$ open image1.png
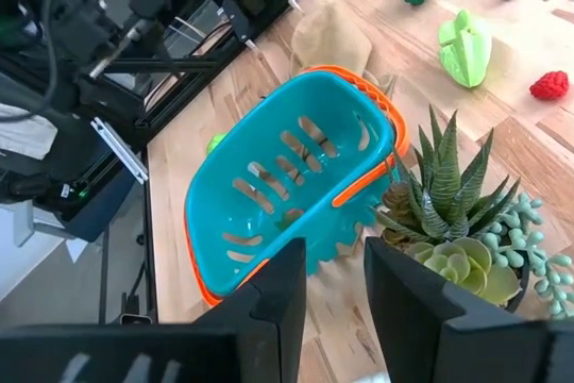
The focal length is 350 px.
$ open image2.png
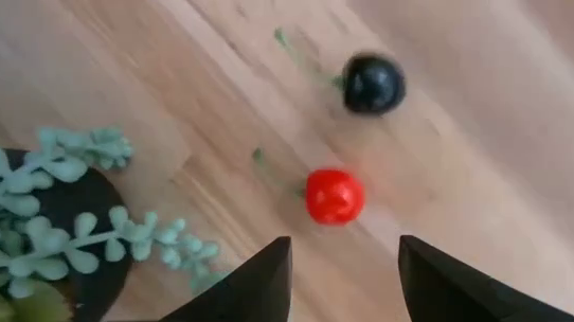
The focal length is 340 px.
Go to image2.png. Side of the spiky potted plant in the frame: left.
